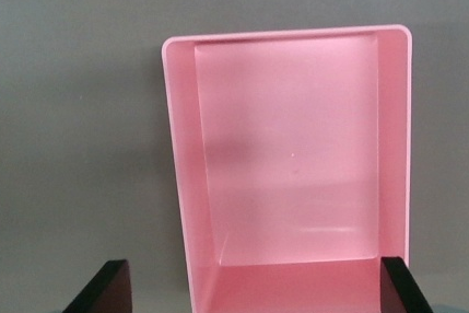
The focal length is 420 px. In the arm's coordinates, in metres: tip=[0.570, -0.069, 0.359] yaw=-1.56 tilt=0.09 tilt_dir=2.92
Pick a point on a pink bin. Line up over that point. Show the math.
Pink bin: pixel (289, 120)
Where the gripper would land: (278, 99)
Offset right in the picture ≈ 0.013 m
Offset up in the picture ≈ -0.026 m
Picture right, in the arm's axes = (cos(yaw), sin(yaw)) = (cos(-1.56), sin(-1.56)) = (0.011, -1.000)
Picture up, in the arm's axes = (-sin(yaw), cos(yaw)) = (1.000, 0.011)
Move = offset right × picture right + offset up × picture up = 0.013 × (0.011, -1.000) + (-0.026) × (1.000, 0.011) = (-0.026, -0.013) m
Goal = tip + move = (0.570, -0.069) + (-0.026, -0.013) = (0.544, -0.082) m
Distance to move = √((-0.026)² + (-0.013)²) = 0.029 m
Lined up already (within 0.02 m)? 0.029 ≥ 0.02, so no
